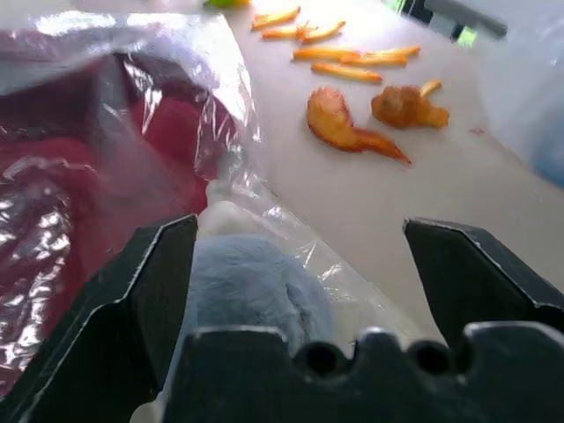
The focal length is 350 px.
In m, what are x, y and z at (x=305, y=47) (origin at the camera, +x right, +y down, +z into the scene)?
(0.031, -0.185, 0.390)

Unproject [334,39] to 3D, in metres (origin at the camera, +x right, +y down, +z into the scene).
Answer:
(0.067, -0.204, 0.409)

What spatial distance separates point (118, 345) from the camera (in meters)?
0.06

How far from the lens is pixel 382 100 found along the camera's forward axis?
297 mm

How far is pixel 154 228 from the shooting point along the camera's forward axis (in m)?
0.08

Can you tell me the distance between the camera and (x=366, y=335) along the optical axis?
60 millimetres

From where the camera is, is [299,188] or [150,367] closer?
[150,367]

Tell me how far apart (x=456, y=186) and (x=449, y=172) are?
0.051 feet

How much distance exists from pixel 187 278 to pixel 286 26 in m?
0.41

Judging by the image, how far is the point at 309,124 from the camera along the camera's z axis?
0.28m

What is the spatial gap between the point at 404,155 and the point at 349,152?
0.150ft

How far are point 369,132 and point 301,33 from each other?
189 mm

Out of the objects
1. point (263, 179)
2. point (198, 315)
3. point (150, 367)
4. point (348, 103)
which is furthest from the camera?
point (348, 103)

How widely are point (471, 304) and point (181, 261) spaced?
0.216 feet

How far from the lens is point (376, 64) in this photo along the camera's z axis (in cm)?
37.8

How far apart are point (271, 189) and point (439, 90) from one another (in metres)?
0.24

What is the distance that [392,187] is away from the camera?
0.26 meters

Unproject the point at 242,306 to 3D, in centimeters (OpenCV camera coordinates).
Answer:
(-1.1, 3.2, 11.5)

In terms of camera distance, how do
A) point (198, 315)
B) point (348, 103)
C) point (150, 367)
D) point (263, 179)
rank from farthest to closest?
point (348, 103)
point (263, 179)
point (198, 315)
point (150, 367)

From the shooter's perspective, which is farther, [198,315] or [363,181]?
[363,181]

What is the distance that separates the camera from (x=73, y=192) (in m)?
0.17

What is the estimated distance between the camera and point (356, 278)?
185 mm

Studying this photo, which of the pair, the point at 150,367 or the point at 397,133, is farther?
the point at 397,133
